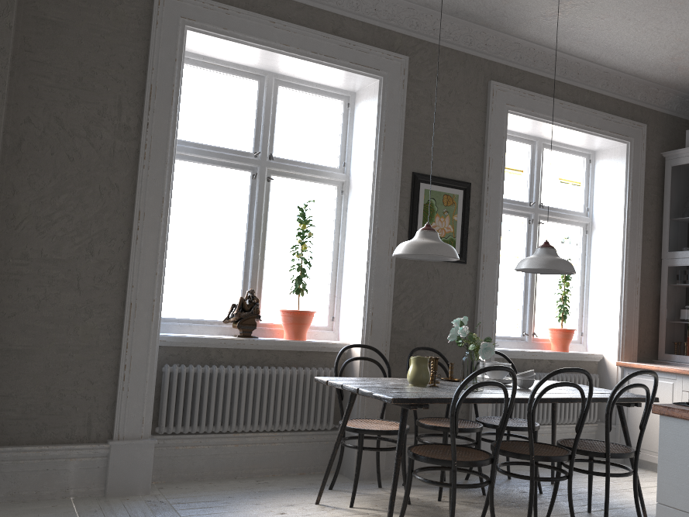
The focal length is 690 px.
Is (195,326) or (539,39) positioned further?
(539,39)

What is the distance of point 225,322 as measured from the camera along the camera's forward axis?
4.59m

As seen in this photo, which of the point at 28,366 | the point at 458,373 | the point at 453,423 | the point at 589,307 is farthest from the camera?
the point at 589,307

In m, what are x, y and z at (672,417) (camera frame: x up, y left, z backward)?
(-0.58, -1.19, -2.43)

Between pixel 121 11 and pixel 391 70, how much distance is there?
1.81 metres

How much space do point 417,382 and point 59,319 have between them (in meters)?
2.02

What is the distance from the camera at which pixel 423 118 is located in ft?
16.4

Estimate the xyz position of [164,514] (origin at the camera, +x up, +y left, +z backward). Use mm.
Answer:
(-1344, 942, -3648)

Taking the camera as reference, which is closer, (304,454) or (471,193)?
(304,454)

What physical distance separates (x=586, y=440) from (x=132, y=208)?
3.04m

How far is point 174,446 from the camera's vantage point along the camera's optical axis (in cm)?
431

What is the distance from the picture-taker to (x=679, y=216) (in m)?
5.90

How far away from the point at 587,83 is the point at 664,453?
4063 millimetres

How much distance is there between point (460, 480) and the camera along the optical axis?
4.73 metres

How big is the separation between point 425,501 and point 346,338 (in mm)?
1277

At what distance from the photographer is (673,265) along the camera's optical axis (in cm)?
589

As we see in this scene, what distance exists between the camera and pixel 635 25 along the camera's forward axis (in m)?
4.82

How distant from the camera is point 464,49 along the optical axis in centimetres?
518

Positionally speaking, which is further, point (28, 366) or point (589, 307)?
point (589, 307)

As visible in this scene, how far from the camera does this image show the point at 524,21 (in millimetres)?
4924

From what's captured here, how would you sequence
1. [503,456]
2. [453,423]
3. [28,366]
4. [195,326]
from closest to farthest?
[453,423], [28,366], [195,326], [503,456]

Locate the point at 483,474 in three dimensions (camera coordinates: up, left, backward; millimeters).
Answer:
(-1112, -713, -3483)

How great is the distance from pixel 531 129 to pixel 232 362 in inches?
125
